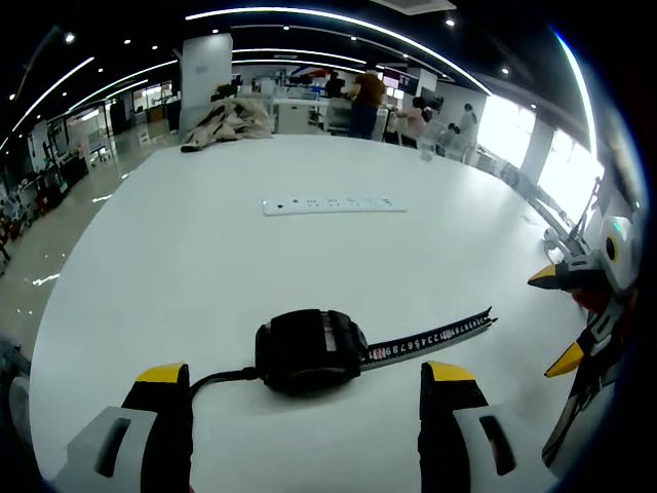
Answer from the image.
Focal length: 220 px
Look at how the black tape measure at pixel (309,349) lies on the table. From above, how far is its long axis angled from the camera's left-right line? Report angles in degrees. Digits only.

12

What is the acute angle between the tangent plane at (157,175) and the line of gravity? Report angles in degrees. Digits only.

90

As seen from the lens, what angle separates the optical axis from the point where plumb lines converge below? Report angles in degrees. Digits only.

49

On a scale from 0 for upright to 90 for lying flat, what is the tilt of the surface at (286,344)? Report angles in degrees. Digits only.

60

